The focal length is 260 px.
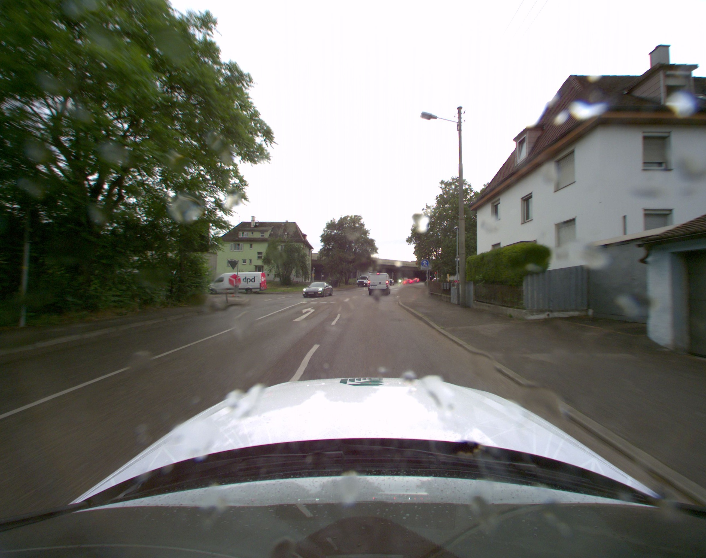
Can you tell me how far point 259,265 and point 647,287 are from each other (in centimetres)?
4915

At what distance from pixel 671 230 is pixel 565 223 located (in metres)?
6.34

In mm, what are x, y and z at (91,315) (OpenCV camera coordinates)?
(-8755, 1248, 8670)

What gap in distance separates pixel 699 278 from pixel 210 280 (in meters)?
18.4

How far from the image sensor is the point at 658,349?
5374 millimetres

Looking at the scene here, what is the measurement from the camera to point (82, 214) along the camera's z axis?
30.5 feet

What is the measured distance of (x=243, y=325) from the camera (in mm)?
9440

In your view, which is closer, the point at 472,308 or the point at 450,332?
the point at 450,332

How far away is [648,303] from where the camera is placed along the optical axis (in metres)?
5.72

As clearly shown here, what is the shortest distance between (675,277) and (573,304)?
3.23 meters

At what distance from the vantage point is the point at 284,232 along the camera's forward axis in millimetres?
50613

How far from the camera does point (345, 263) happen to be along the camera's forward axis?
2178 inches

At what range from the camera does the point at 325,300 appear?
820 inches

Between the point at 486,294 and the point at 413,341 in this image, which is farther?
the point at 486,294

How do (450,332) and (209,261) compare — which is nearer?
(450,332)

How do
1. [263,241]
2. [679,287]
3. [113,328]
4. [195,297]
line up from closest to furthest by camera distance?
[679,287] < [113,328] < [195,297] < [263,241]

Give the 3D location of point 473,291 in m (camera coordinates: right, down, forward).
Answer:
(5.42, 0.65, 12.35)

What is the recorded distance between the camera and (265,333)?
798 cm

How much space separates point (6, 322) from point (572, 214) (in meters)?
18.9

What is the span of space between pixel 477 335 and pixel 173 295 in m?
14.6

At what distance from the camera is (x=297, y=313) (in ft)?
42.6

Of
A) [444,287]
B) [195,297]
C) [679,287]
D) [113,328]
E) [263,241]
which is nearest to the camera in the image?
[679,287]

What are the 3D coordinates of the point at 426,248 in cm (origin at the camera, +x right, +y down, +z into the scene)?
(1064, -437, 4103)
